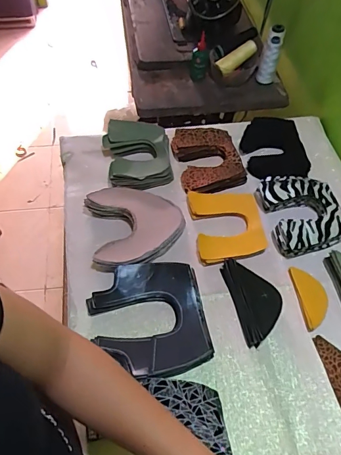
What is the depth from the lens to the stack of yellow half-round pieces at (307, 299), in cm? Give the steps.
Edges: (290, 267), (312, 331)
Real size across the line of sight: about 11.4 cm
Size in the image = sqrt((312 - 290)^2 + (331 - 267)^2) = 68 px
Focal length: about 380 px
Distance from the camera = focal length * real size / size in the image = 380 * 11.4 / 68 = 63.7 cm
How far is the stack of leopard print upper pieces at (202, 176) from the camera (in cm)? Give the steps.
Edges: (175, 159), (241, 159)
Real size across the line of sight: about 14.1 cm
Size in the image = 241 - 175 = 66 px
Distance from the camera = focal length * real size / size in the image = 380 * 14.1 / 66 = 81.2 cm
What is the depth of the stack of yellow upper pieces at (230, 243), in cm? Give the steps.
Edges: (191, 191), (206, 265)
Real size across the line of sight: about 14.2 cm
Size in the image = sqrt((206 - 191)^2 + (265 - 191)^2) = 76 px
Distance from the camera = focal length * real size / size in the image = 380 * 14.2 / 76 = 71.0 cm
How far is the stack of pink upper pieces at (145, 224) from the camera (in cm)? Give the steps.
Edges: (87, 209), (180, 209)
Real size across the line of sight: about 17.4 cm
Size in the image = 180 - 87 = 93 px
Distance from the camera = focal length * real size / size in the image = 380 * 17.4 / 93 = 71.1 cm
